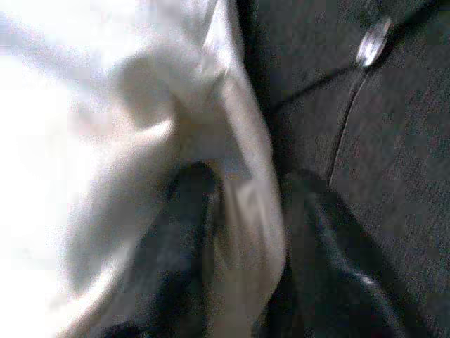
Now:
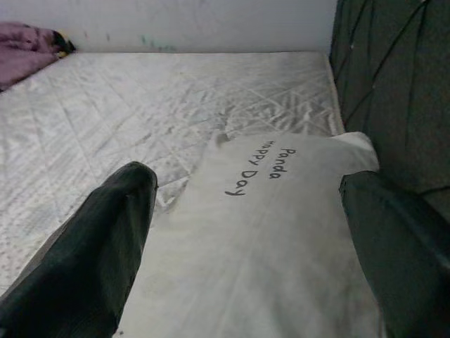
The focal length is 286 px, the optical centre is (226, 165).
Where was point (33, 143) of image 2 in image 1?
out of view
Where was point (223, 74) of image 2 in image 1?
out of view
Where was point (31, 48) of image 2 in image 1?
out of view
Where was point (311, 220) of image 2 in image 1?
out of view
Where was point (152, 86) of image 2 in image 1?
out of view
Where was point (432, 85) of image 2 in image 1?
out of view
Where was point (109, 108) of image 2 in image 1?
out of view
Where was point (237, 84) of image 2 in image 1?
out of view
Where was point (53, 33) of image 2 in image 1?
out of view
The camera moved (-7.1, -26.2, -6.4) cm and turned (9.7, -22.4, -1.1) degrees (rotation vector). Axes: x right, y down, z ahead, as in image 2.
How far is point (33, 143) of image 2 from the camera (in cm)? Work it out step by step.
In image 1: out of view, so can't triangulate
Estimated depth ≈ 84.1 cm
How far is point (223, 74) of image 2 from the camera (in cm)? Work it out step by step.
In image 1: out of view, so can't triangulate
Estimated depth ≈ 110.8 cm
